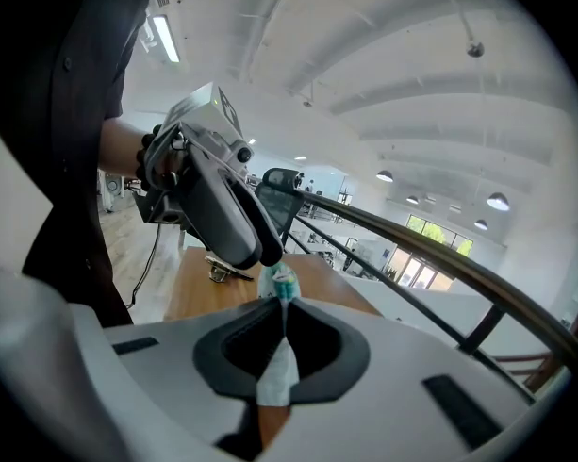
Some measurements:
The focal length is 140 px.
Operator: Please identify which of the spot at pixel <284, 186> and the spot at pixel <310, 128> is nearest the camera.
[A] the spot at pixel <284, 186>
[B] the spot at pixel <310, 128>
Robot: [A]
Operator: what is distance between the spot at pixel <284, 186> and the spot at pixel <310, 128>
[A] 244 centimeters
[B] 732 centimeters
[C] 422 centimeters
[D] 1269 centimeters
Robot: [C]
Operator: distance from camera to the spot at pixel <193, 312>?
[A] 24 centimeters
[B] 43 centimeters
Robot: [A]
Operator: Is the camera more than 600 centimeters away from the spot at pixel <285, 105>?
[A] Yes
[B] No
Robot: [B]
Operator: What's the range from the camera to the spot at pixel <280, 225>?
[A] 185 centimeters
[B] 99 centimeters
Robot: [B]
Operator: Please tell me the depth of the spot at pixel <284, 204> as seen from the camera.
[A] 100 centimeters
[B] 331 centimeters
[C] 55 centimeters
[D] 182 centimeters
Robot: [A]
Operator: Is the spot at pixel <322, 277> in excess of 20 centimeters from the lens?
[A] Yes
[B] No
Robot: [A]
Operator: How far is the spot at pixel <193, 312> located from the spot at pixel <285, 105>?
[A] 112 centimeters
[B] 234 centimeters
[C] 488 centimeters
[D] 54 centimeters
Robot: [C]
